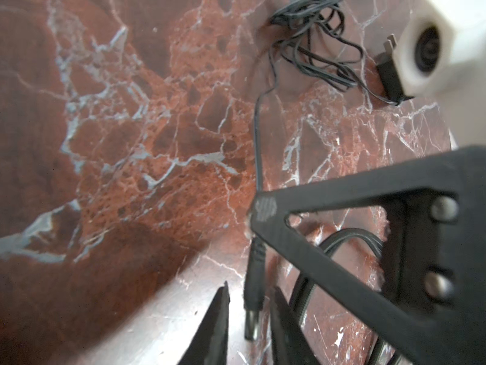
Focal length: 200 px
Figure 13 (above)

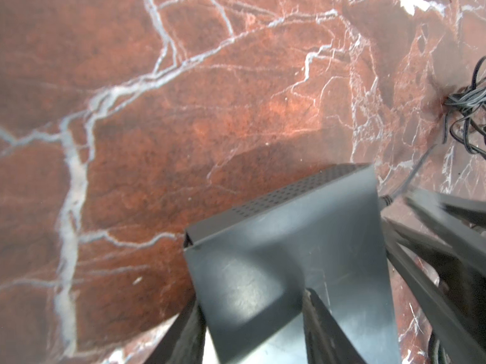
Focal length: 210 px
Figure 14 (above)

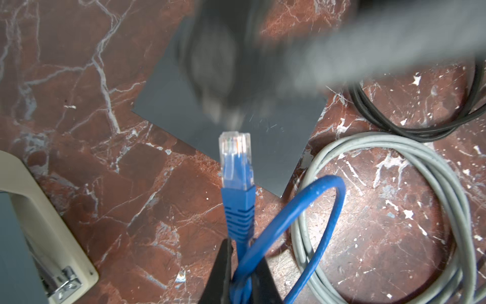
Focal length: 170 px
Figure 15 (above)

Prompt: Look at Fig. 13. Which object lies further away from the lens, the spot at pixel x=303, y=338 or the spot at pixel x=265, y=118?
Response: The spot at pixel x=265, y=118.

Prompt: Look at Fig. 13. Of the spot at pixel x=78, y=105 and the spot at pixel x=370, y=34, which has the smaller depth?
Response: The spot at pixel x=78, y=105.

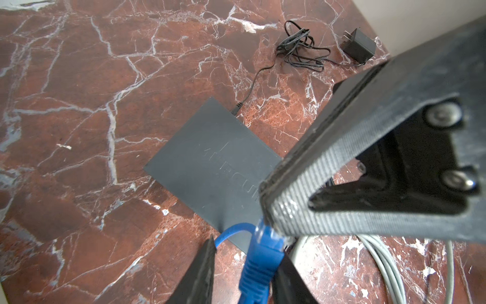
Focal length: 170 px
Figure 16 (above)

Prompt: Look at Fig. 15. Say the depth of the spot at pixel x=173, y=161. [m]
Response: 0.181 metres.

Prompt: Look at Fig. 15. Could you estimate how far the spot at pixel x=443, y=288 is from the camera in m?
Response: 0.180 metres.

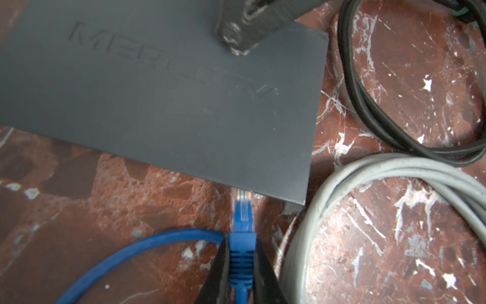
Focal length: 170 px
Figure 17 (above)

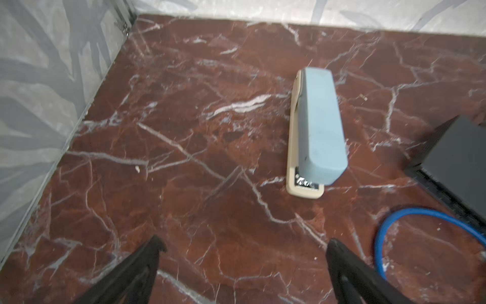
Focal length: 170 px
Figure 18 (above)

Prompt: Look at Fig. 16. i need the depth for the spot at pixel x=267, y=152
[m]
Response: 0.200 metres.

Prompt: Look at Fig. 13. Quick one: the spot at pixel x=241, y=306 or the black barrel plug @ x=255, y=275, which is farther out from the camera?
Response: The spot at pixel x=241, y=306.

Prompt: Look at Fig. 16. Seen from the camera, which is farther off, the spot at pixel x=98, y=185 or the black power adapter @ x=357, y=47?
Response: The black power adapter @ x=357, y=47.

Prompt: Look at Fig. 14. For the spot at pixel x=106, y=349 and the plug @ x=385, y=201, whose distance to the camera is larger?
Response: The plug @ x=385, y=201.

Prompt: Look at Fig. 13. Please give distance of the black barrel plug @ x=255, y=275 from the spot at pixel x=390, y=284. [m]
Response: 0.052 metres.

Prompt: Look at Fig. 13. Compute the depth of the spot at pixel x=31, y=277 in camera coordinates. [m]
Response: 0.081 metres.

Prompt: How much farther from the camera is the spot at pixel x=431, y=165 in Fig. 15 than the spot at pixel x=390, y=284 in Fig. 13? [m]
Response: 0.104 metres.

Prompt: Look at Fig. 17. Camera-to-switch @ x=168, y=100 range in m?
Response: 0.092 metres.

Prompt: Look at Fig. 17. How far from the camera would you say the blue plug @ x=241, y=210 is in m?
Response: 0.086 metres.

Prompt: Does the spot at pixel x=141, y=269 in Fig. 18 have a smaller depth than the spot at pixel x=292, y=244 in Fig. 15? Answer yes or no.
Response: Yes.

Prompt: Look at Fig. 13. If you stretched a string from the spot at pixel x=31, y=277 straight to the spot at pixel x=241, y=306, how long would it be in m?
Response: 0.101 metres.

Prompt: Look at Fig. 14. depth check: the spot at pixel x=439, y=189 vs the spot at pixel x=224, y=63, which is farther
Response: The spot at pixel x=439, y=189.

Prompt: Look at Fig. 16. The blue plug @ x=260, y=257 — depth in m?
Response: 0.073 metres.

